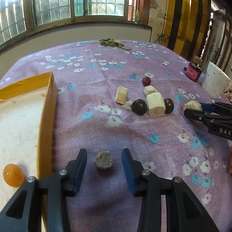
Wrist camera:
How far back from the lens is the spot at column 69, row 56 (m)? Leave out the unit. 0.330
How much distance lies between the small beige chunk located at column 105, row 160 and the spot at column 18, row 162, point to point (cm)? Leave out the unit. 12.8
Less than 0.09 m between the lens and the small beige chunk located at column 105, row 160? No
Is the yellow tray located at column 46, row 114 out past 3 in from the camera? Yes
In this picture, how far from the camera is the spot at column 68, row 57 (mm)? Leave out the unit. 321
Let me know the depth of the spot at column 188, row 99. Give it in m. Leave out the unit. 0.231
